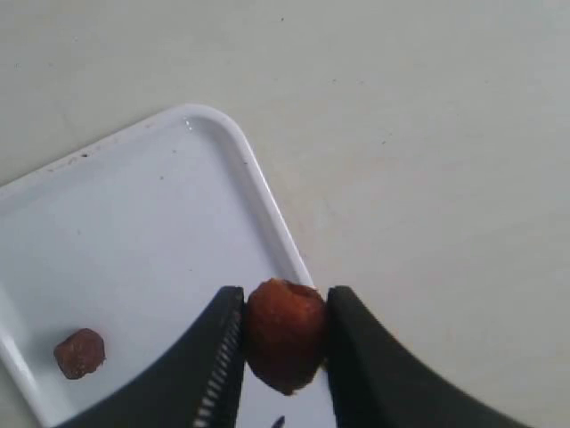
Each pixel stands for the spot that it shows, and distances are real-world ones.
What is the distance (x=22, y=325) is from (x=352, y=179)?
0.717 ft

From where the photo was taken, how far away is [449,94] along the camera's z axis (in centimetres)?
23.6

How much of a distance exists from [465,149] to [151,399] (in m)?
0.219

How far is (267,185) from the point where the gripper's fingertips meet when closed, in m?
0.135

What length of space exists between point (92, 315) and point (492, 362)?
24.1 centimetres

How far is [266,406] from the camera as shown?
10.83 inches

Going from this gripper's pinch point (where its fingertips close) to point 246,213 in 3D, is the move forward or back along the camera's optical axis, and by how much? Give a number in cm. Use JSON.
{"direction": "forward", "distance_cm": 13.2}

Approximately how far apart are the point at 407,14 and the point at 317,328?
185 millimetres

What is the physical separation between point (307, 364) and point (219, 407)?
0.029m

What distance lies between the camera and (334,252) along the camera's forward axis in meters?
0.255

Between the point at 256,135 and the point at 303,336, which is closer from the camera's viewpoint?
the point at 303,336

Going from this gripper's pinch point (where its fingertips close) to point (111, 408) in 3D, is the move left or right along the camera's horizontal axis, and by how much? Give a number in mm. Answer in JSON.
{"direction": "left", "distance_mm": 27}

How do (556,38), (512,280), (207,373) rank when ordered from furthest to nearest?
(512,280) → (556,38) → (207,373)

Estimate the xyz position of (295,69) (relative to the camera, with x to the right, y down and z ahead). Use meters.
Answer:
(0.006, -0.069, 0.237)

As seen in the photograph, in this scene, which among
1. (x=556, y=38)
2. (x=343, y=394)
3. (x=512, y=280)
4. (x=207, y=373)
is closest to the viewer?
(x=207, y=373)

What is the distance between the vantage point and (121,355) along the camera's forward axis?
0.893 ft

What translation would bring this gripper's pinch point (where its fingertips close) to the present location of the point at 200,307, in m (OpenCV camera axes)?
(-0.051, 0.032, 0.144)

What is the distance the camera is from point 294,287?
0.368 ft

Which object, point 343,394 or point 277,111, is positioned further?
point 277,111

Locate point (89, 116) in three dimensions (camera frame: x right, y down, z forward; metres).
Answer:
(-0.108, -0.045, 0.247)

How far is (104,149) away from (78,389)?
15.4 centimetres

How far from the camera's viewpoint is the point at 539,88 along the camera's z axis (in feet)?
0.767

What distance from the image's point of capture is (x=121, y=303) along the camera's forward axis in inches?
10.46

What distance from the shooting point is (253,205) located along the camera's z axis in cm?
25.0

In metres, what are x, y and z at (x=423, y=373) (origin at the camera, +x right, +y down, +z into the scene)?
(0.024, 0.030, 0.077)

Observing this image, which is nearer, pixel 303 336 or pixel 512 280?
pixel 303 336

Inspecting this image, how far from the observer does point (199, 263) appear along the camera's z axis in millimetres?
259
